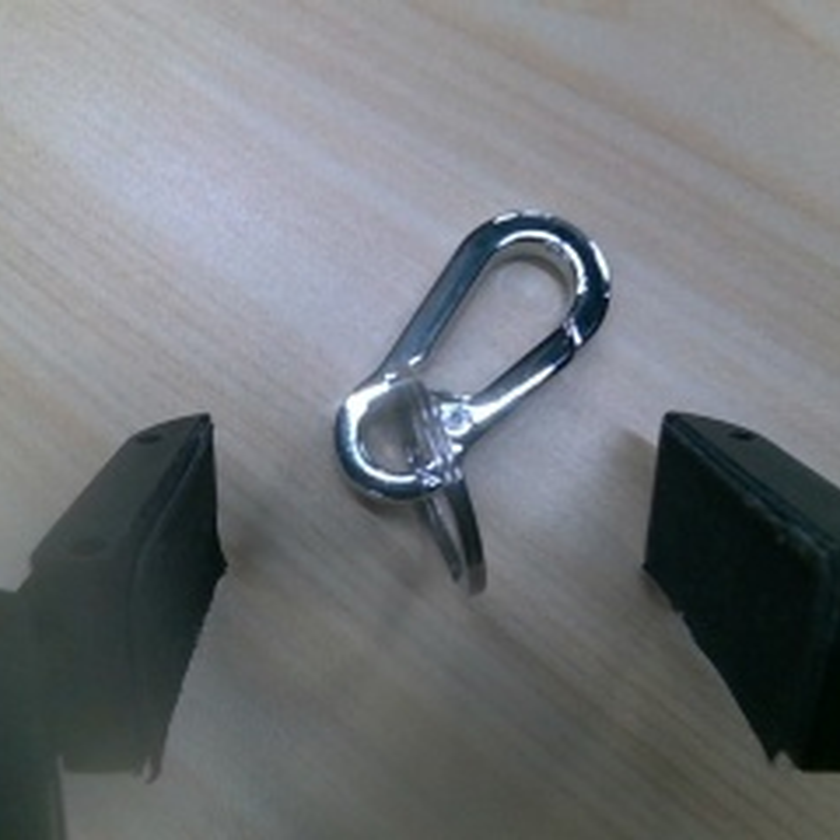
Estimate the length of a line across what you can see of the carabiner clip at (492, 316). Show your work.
Actual span ≈ 4.8 cm
Opposite edges: (409, 502), (538, 215)
Apparent span = √((538 − 409)² + (502 − 215)²) = 315 px
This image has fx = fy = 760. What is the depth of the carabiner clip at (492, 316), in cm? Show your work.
Distance from the camera = focal length × actual span / apparent span = 760 × 4.8 / 315 = 11.6 cm
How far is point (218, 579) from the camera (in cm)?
11.1
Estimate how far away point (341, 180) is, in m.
0.120
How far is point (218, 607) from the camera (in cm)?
11.2
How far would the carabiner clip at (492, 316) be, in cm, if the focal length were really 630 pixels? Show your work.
Distance from the camera = focal length × actual span / apparent span = 630 × 4.8 / 315 = 9.6 cm
